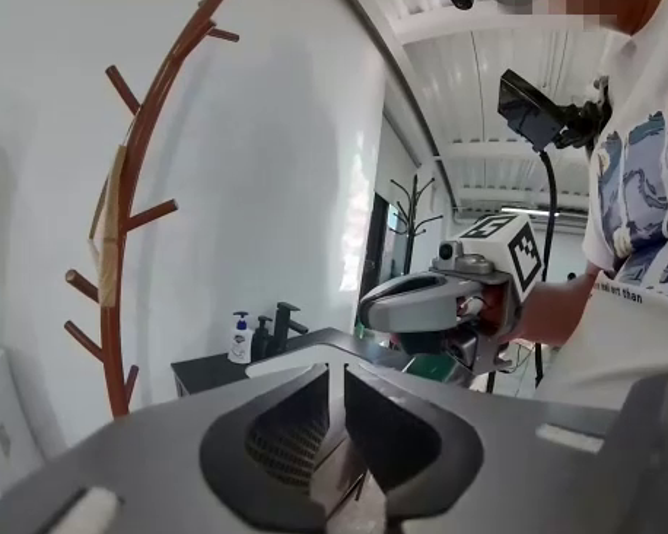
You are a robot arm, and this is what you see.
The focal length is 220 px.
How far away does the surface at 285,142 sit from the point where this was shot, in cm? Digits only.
76.7
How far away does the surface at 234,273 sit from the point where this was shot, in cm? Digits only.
70.2
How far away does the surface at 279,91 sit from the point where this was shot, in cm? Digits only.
69.2
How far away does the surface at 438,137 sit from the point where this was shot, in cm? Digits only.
220.9
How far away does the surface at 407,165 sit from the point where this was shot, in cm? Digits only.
240.8
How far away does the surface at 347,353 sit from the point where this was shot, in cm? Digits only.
91.1
